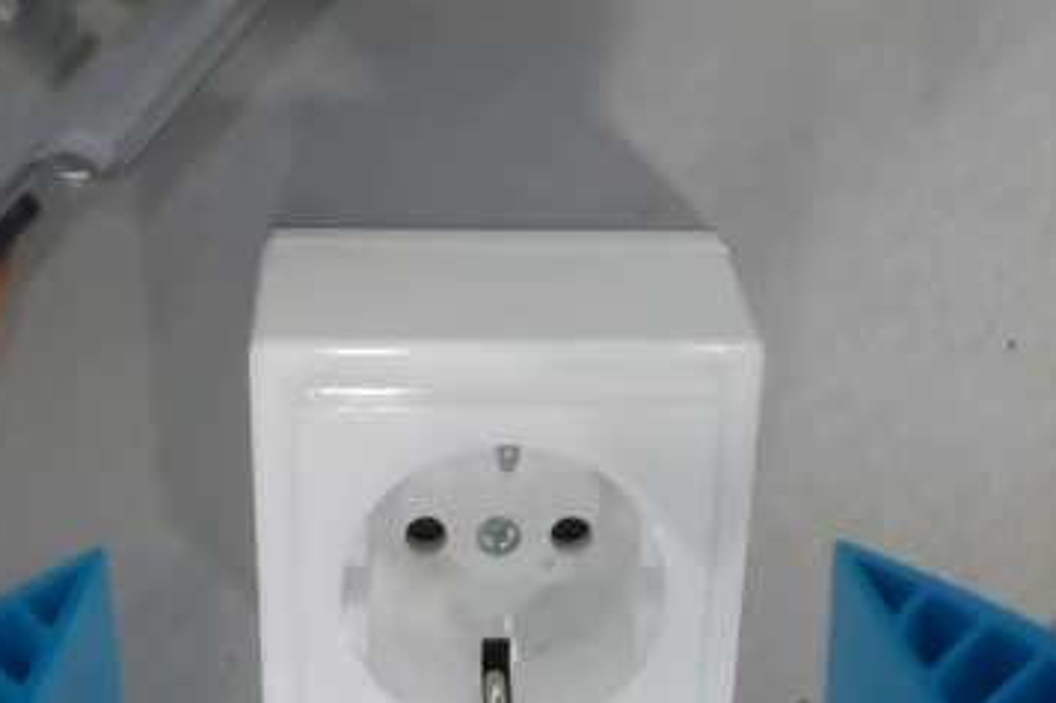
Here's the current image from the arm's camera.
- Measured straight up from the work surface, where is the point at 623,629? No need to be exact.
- ~44 millimetres
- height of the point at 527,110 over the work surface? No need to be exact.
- ~0 millimetres
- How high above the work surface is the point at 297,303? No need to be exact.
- ~31 millimetres
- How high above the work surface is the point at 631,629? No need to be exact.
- ~45 millimetres
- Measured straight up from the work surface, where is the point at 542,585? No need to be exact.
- ~33 millimetres
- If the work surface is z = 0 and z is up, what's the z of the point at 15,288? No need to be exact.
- ~0 millimetres
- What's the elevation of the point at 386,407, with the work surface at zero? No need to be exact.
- ~47 millimetres
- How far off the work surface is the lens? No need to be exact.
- ~245 millimetres
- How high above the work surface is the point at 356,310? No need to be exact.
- ~33 millimetres
